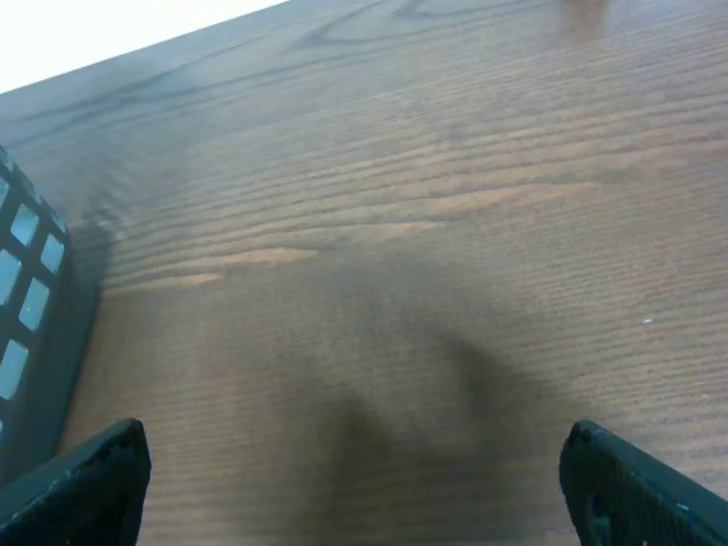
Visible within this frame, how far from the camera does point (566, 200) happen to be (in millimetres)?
267

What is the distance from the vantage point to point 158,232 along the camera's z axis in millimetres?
326

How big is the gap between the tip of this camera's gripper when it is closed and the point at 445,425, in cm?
12.6

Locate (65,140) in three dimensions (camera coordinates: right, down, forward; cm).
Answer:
(-26.6, -11.9, 42.9)

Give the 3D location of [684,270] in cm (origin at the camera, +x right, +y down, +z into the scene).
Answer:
(14.7, -0.1, 22.8)

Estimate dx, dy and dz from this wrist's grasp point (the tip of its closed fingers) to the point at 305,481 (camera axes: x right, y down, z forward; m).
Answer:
(-0.021, 0.055, 0.114)

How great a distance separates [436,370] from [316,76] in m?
0.272

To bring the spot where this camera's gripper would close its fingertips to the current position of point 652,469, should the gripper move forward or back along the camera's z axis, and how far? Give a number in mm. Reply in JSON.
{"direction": "back", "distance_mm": 22}

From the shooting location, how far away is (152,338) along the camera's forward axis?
0.275 meters

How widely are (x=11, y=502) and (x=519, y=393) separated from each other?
0.617 ft

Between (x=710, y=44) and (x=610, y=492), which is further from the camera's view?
(x=710, y=44)

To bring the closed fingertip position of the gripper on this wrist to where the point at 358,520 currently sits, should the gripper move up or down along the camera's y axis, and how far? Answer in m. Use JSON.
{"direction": "down", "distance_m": 0.065}

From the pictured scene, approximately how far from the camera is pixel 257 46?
0.447m

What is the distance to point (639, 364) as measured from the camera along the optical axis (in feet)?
0.683

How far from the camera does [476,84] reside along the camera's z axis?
1.124 ft

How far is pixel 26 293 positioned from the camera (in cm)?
23.2

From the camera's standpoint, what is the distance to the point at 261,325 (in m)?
0.263

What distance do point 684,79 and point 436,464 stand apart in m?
0.274

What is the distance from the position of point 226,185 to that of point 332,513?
0.226 m

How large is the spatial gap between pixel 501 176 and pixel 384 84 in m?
0.133

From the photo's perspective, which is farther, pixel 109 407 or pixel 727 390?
pixel 109 407

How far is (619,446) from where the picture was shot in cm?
8.1

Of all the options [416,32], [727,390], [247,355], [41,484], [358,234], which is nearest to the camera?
[41,484]

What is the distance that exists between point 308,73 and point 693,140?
274 millimetres

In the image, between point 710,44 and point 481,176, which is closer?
point 481,176

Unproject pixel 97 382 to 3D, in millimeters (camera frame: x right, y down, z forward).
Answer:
(-147, 60, 265)

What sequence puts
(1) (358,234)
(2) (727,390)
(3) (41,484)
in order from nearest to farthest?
1. (3) (41,484)
2. (2) (727,390)
3. (1) (358,234)
